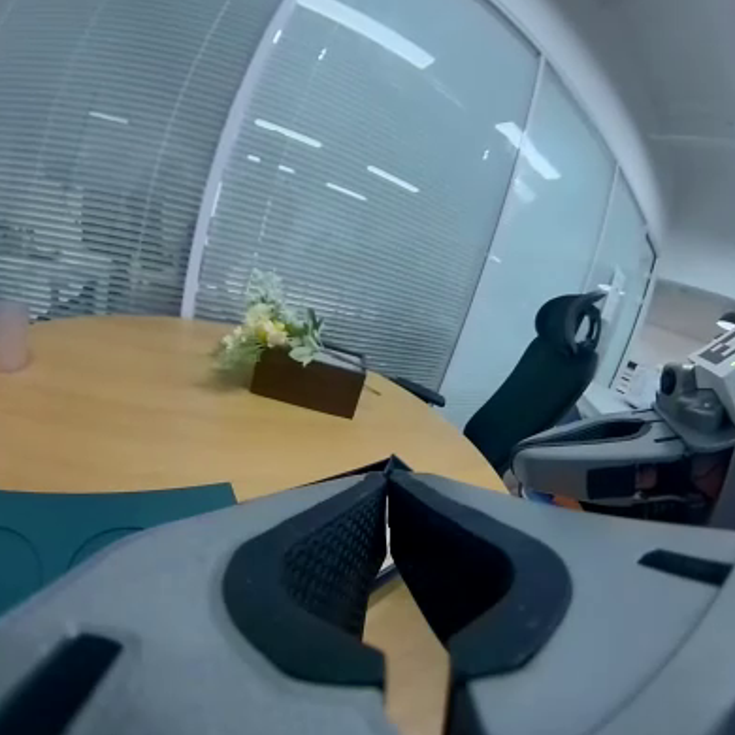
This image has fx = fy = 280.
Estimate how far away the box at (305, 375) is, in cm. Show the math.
Physical size ~ 18.9 cm
Edges: (258, 363), (360, 389)
Size in pixels = sqrt((360 - 258)**2 + (389 - 363)**2) = 105 px
Distance from the camera = focal length * physical size / size in pixels = 280 * 18.9 / 105 = 50.4 cm
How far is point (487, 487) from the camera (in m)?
0.427
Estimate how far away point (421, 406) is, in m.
0.684
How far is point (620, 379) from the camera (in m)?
2.370
